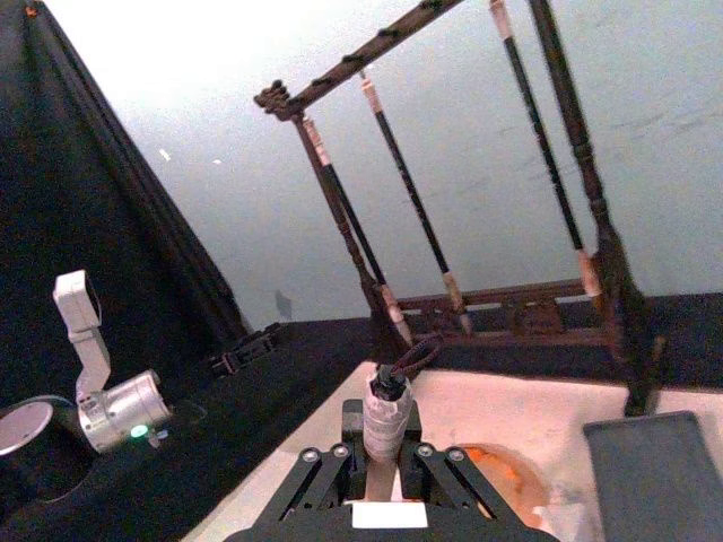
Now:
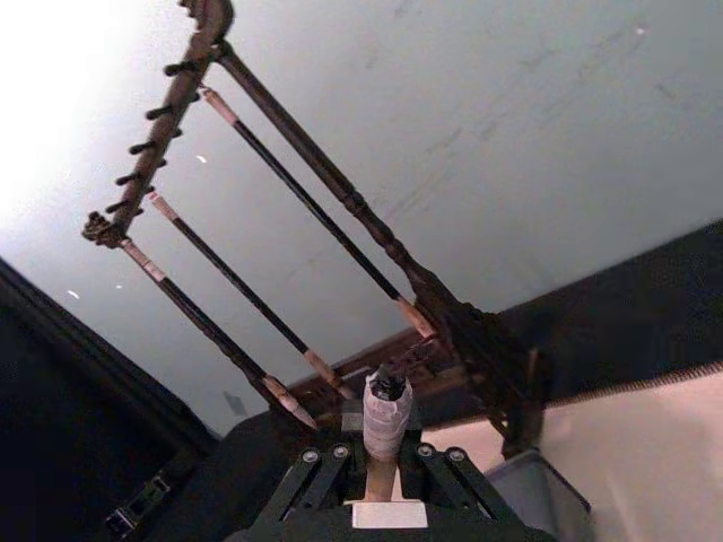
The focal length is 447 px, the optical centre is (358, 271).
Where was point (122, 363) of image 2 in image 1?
[187, 234]
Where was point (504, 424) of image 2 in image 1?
[635, 388]
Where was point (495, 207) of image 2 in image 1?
[654, 200]
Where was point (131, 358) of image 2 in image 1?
[197, 233]
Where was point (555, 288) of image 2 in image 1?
[673, 294]
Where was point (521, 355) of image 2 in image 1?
[650, 338]
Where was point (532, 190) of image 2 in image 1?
[703, 196]
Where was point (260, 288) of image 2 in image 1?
[366, 206]
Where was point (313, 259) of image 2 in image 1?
[437, 194]
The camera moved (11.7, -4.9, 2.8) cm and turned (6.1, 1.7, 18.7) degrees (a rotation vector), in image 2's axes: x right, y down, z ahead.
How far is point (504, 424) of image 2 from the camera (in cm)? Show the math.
In image 1: (635, 388)
Lens distortion: small
With the camera's turn undone = (635, 388) rotated by (-6.1, -1.7, -18.7) degrees = (654, 342)
Parallax in x = 654 - 504 = 150 px
Pixels from centre = 654 - 358 = 296 px
Depth = (focal length * move right - pixels from centre * move ahead) / parallax = (447 * 11.7 - 296 * 2.8) / 150 = (5229.9 - 828.8) / 150 = 4401.1 / 150 = 29.3 cm
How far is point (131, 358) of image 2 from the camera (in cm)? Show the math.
In image 1: (197, 233)
Lens distortion: small
With the camera's turn undone = (197, 233) rotated by (-6.1, -1.7, -18.7) degrees = (186, 336)
Parallax in x = 186 - 131 = 55 px
Pixels from centre = 186 - 358 = -172 px
Depth = (focal length * move right - pixels from centre * move ahead) / parallax = (447 * 11.7 - (-172) * 2.8) / 55 = (5229.9 - (-481.6)) / 55 = 5711.5 / 55 = 103.8 cm
